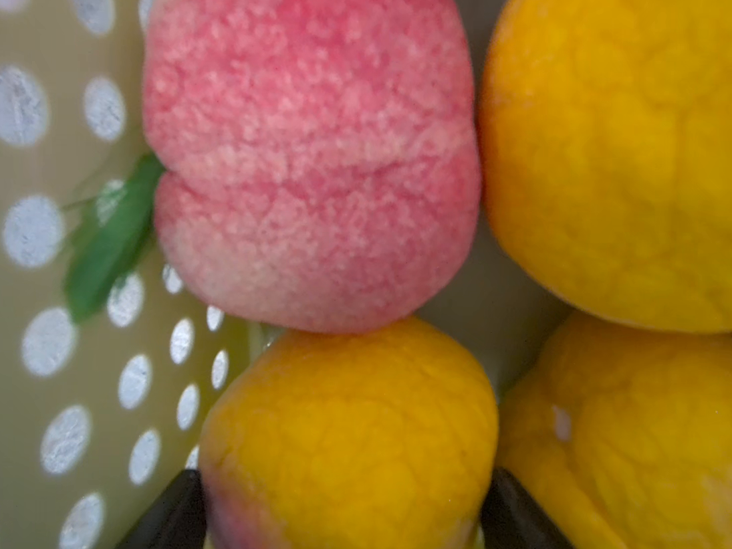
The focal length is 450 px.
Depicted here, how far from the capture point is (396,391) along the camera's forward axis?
0.279 feet

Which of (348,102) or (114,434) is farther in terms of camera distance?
(114,434)

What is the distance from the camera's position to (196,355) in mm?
107

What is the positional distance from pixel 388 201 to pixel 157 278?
50 mm

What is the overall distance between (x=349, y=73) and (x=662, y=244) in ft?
0.168

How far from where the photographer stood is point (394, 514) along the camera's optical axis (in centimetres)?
7.9

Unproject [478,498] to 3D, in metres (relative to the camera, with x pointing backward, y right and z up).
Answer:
(-0.089, 0.021, -0.039)

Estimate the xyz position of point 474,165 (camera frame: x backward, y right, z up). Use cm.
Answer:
(-7.6, 1.8, 1.7)

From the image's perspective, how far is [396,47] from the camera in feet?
0.210

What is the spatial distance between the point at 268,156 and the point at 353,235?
0.017 meters

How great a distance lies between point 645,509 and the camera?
83mm

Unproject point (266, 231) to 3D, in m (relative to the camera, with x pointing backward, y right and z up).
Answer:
(-0.070, -0.016, 0.007)

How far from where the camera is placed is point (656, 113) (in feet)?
0.199

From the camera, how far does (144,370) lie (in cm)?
8.9

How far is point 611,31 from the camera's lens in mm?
62

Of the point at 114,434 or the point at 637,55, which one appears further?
the point at 114,434

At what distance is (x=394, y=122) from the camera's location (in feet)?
0.216

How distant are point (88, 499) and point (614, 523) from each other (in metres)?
0.094

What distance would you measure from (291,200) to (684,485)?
7.9 centimetres

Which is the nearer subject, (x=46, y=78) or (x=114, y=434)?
(x=46, y=78)

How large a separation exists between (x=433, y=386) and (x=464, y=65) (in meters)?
0.054
